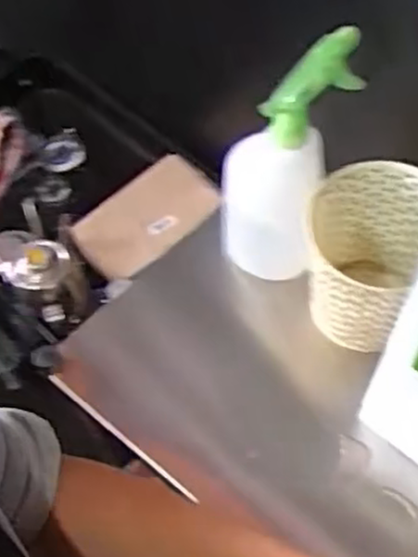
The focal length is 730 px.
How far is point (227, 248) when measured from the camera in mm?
786

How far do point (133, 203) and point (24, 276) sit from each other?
176 millimetres

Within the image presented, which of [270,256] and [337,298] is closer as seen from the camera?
[337,298]

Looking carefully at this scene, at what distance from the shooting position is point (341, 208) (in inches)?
29.03

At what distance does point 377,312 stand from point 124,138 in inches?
23.80

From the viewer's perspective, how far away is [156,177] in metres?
0.953

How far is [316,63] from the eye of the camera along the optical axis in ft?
2.000

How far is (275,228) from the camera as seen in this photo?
2.423ft

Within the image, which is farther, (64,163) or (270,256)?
(64,163)

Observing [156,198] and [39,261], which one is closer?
[39,261]

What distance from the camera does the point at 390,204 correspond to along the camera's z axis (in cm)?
72.0

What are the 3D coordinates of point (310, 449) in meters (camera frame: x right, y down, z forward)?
(0.201, 0.336, 1.402)

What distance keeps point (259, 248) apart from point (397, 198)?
147 millimetres

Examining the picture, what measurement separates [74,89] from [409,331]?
27.73 inches

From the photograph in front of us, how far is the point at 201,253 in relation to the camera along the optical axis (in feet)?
4.197

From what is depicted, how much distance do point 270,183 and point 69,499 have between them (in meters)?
0.384

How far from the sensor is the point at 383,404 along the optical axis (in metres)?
0.660

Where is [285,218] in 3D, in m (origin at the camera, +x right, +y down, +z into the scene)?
(0.075, -0.057, 0.727)

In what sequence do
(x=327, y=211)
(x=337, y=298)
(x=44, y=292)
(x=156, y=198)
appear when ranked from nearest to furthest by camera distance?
(x=337, y=298) → (x=327, y=211) → (x=44, y=292) → (x=156, y=198)

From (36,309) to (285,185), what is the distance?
0.341 metres

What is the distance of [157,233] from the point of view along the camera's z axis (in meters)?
0.911

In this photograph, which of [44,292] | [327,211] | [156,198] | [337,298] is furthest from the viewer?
[156,198]

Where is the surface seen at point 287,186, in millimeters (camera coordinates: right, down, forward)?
(74, -83, 694)
